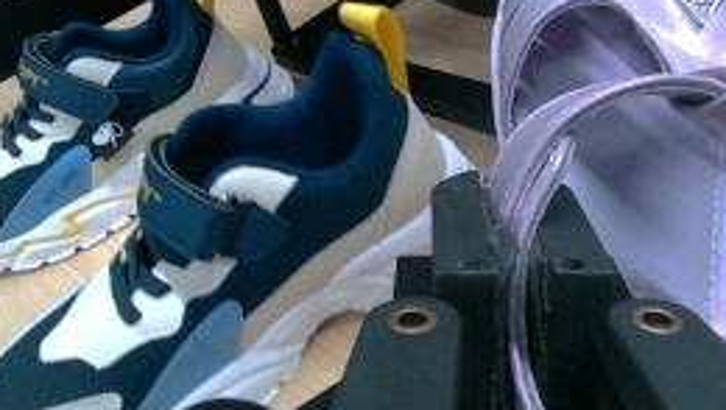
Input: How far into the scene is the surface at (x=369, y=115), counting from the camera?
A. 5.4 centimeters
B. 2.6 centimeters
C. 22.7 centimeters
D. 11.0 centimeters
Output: C
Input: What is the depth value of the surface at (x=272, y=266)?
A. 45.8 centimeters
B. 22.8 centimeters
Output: B
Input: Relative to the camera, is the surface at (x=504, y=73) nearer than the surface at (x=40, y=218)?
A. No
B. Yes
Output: B
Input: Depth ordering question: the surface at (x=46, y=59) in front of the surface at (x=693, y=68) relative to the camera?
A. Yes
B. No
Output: B
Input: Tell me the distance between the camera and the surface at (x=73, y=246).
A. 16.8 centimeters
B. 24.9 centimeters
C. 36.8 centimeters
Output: C
